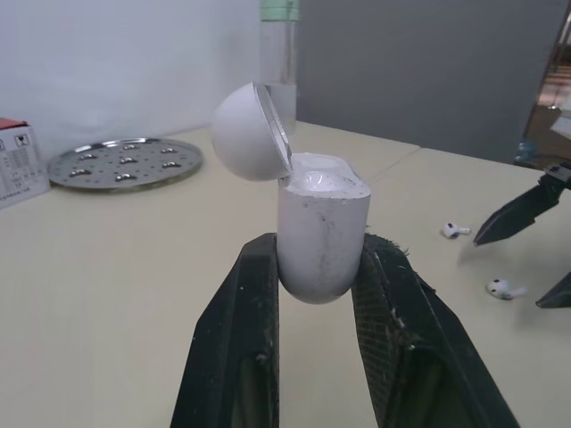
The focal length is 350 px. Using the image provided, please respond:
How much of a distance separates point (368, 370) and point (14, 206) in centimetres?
46.0

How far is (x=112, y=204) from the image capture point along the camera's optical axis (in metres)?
0.406

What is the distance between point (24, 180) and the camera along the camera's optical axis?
41.1 cm

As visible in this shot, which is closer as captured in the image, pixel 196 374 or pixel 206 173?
pixel 196 374

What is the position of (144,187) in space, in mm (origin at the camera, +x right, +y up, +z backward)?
(-177, 36, -441)

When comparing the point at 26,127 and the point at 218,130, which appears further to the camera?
the point at 26,127

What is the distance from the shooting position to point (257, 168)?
3.13 inches

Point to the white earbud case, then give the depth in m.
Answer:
(321,215), 0.075 m

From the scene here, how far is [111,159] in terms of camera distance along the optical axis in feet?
1.695

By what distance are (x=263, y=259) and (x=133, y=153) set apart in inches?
20.79

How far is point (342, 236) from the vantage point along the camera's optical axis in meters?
0.077

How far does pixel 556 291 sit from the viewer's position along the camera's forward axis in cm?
22.5

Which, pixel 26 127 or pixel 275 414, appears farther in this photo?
pixel 26 127

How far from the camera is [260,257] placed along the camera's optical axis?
0.078 m

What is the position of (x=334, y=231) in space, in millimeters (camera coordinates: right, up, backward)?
(11, -3, -76)

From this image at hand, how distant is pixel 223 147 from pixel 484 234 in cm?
28.5

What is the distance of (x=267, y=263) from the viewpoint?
76 millimetres

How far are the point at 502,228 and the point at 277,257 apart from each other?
0.909 feet
